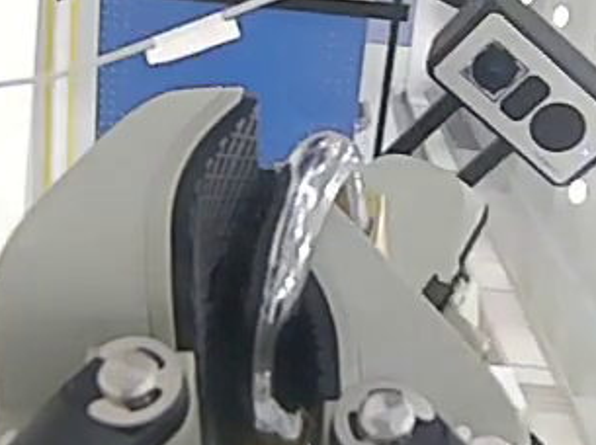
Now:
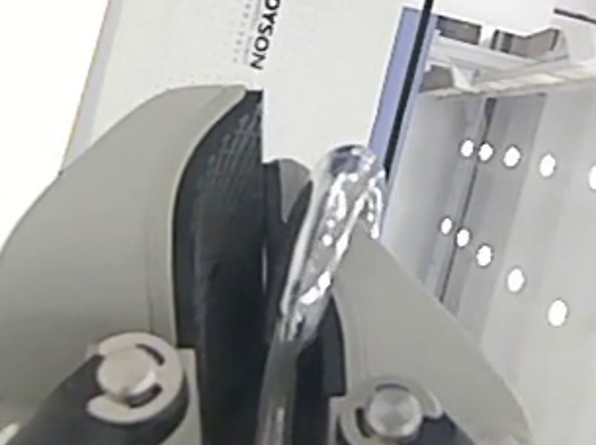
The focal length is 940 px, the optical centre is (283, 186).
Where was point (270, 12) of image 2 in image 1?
out of view
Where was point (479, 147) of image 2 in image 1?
out of view
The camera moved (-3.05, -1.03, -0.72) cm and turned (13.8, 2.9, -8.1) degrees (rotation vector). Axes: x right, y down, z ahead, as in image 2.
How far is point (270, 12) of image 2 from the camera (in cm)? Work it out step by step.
Same point in image 1: out of view, so can't triangulate
Depth by eye ≈ 281.3 cm
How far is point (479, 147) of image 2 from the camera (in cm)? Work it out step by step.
Same point in image 1: out of view, so can't triangulate
Depth by eye ≈ 789.2 cm
